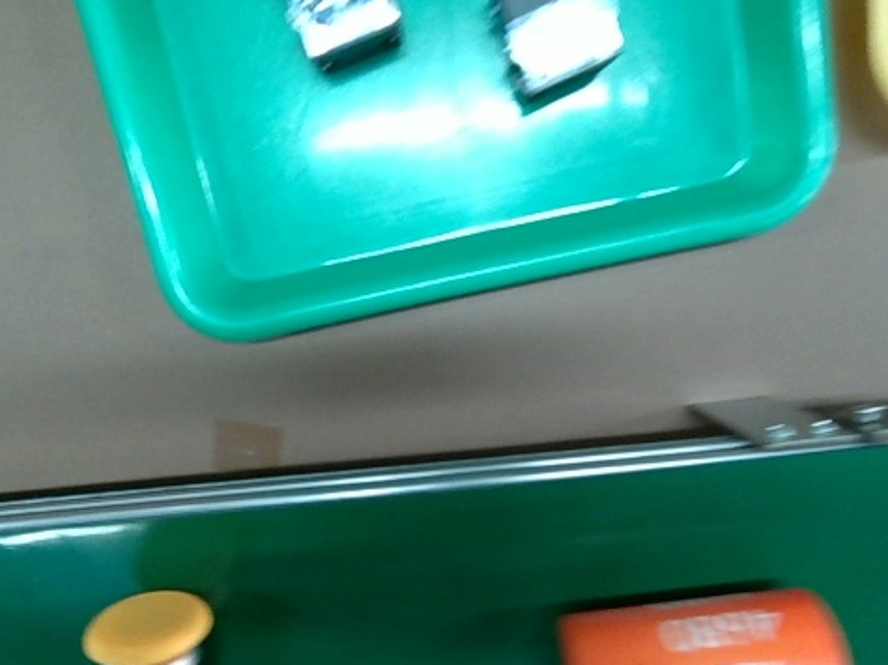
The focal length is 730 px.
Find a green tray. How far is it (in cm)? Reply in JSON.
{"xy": [309, 198], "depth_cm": 28.6}
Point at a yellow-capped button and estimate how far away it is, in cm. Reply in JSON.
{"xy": [148, 632], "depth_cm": 22.7}
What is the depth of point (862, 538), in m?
0.249
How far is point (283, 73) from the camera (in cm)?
27.4
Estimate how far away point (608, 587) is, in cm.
25.2
